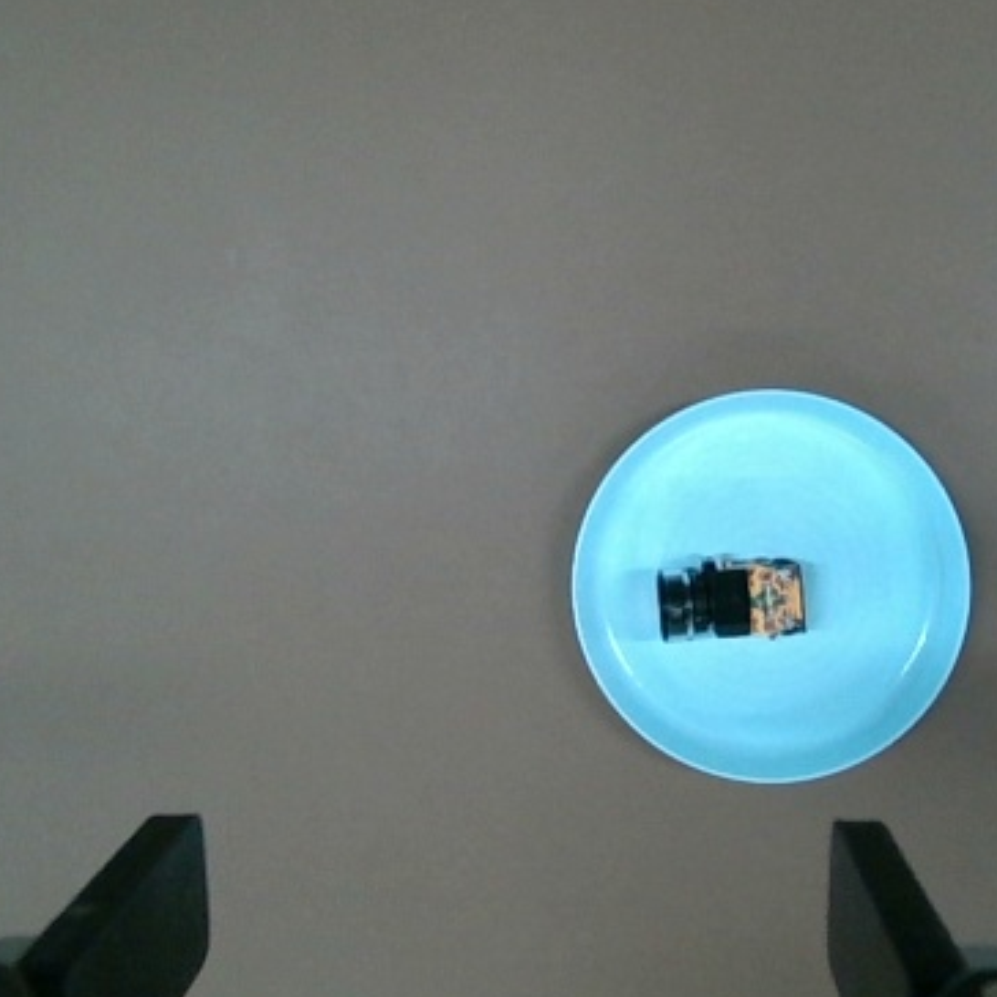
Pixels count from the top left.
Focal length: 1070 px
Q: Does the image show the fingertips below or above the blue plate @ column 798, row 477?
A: Below.
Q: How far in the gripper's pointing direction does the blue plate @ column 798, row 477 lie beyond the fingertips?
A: Approximately 0.349 m.
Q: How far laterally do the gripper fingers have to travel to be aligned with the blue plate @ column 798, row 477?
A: 0.112 m to the right.
